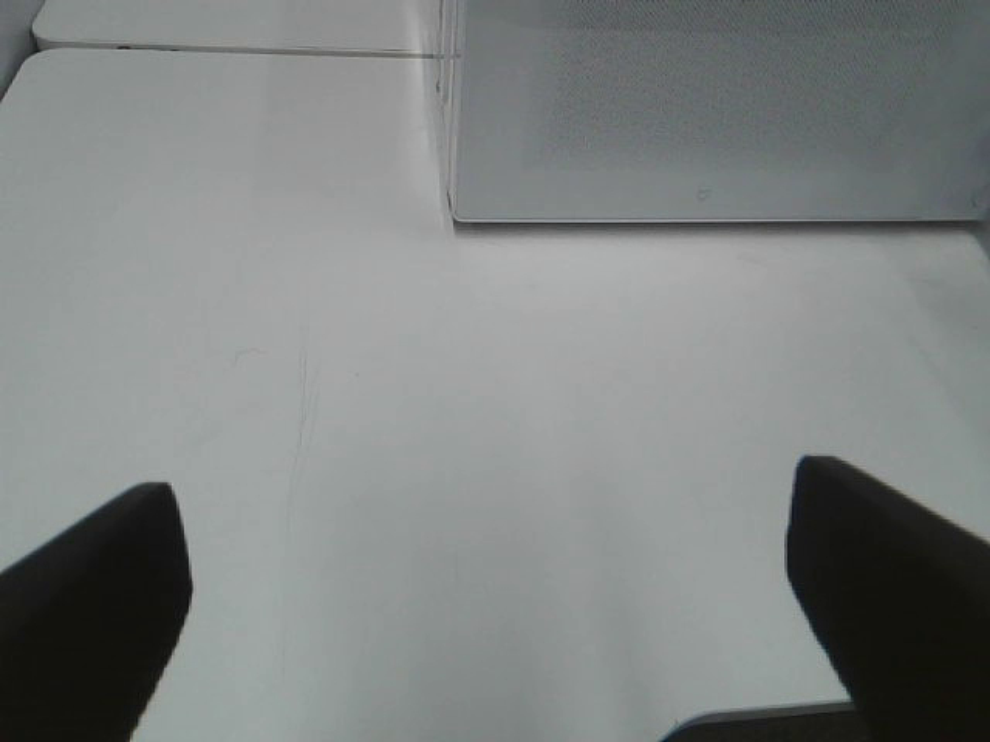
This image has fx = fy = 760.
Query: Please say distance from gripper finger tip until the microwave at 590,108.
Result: Looks like 16.2 in.
